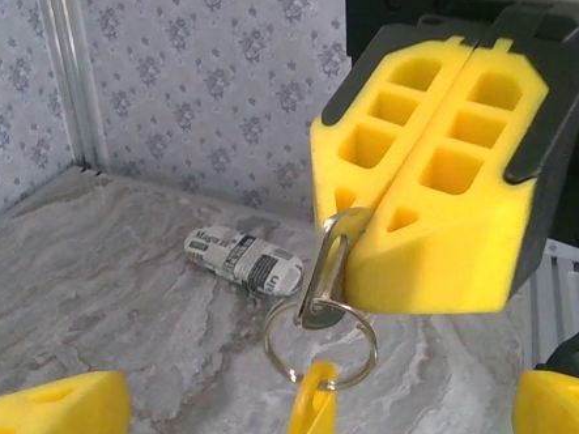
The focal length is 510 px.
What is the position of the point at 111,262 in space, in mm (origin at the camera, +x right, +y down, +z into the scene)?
(-230, 58, 676)

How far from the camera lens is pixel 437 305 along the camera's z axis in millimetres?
106

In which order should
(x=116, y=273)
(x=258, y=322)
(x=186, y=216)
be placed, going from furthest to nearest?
(x=186, y=216), (x=116, y=273), (x=258, y=322)

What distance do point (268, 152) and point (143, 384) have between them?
1.315ft

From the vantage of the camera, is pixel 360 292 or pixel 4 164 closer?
pixel 360 292

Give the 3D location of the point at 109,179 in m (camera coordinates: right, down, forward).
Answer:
(-0.291, -0.060, 0.842)

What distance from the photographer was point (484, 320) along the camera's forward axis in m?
0.612

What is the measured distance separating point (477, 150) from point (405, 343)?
51.5 cm

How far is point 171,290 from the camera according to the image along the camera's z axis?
0.637m

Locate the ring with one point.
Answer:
(268, 347)

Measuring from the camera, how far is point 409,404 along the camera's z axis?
51.6 centimetres

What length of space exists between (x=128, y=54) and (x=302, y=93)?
0.282 m

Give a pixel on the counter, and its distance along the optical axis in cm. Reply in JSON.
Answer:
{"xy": [86, 286], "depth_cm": 63.7}

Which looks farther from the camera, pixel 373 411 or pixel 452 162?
pixel 373 411

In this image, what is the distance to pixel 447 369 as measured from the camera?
1.818 feet

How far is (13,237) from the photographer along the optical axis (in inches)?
27.98

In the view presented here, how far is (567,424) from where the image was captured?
0.240 ft

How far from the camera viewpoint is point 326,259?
0.096 m

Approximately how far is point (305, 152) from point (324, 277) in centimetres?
69.1
